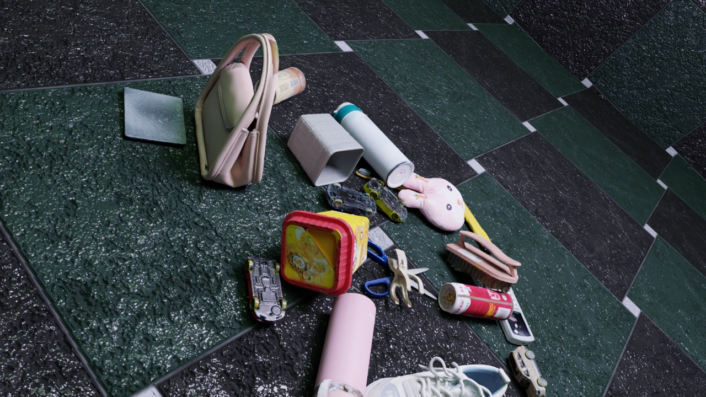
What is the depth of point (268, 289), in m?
0.695
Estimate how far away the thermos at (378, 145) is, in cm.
106.2
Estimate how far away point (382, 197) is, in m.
0.975
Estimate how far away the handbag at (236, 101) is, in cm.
80.8
